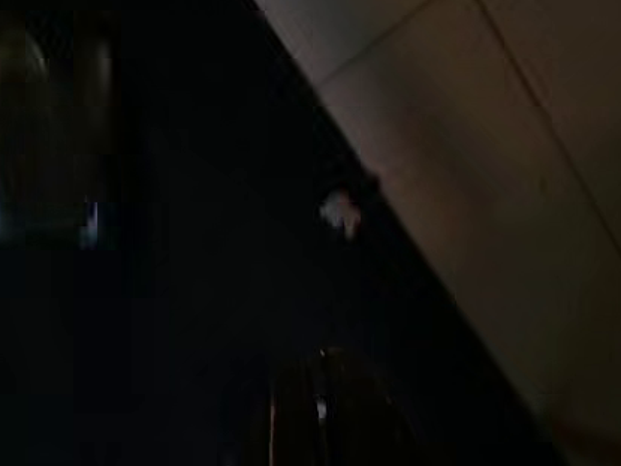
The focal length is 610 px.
What is the true 3D distance from point (313, 250) to point (183, 176)?
[1] 145 millimeters [2] 50 millimeters [3] 85 millimeters
-> 1
How far off is point (219, 159) from whoever took this picture?
[1] 176 millimeters [2] 382 millimeters [3] 259 millimeters [4] 563 millimeters
-> 4
Tell me the distance from the camera to point (380, 234).
[1] 1375 millimeters [2] 614 millimeters [3] 919 millimeters [4] 2058 millimeters
-> 2
Camera-to-point (183, 176) range?
[1] 1160 millimeters [2] 556 millimeters
-> 2
What's the depth to point (313, 250)?
[1] 597 millimeters [2] 1062 millimeters
-> 1
What's the camera's distance to point (226, 346)?
[1] 340 millimeters [2] 196 millimeters [3] 1025 millimeters [4] 590 millimeters
-> 4
What's the z-distance of point (255, 116) from the camera?
[1] 568 millimeters [2] 174 millimeters [3] 96 millimeters [4] 314 millimeters
-> 1
